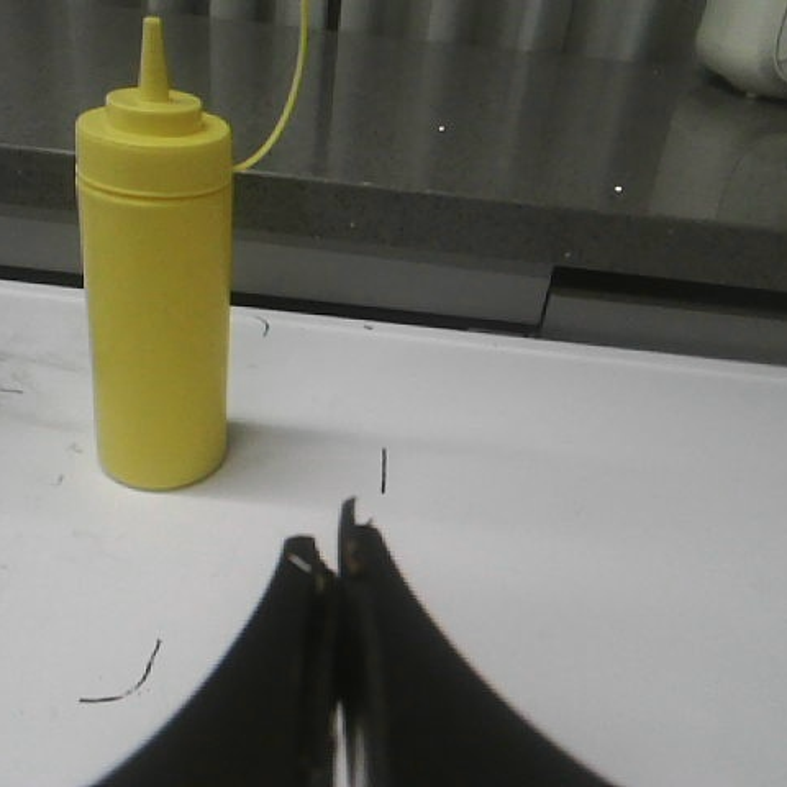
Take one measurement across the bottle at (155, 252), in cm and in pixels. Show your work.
Actual span ≈ 6.3 cm
Edges: (82, 255), (232, 250)
Span in pixels = √((232 - 82)² + (255 - 250)²) = 150 px
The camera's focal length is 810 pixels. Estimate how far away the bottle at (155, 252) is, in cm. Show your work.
Distance = focal length × actual span / span in pixels = 810 × 6.3 / 150 = 34.0 cm
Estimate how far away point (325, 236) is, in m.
0.522
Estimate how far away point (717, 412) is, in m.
0.487
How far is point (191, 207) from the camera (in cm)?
32.5
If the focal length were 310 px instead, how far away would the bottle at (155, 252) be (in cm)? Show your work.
Distance = focal length × actual span / span in pixels = 310 × 6.3 / 150 = 13.0 cm
